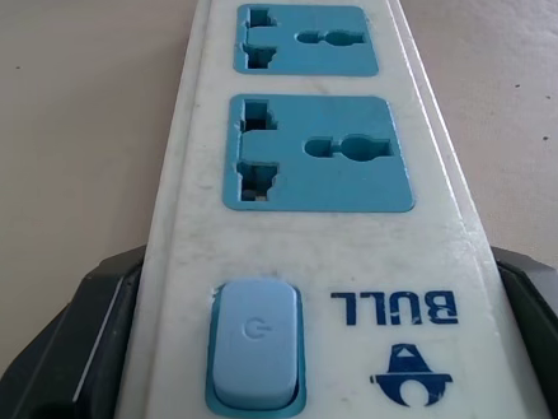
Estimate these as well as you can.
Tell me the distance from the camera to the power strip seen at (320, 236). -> Looks like 8.3 centimetres.
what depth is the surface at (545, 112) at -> Depth: 15.9 centimetres.
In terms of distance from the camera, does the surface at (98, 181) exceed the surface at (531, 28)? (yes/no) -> No
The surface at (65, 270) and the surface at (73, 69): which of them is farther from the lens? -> Farther: the surface at (73, 69)
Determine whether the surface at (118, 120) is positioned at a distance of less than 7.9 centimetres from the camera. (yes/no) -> No
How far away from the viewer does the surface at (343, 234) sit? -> Somewhere near 8.4 centimetres.
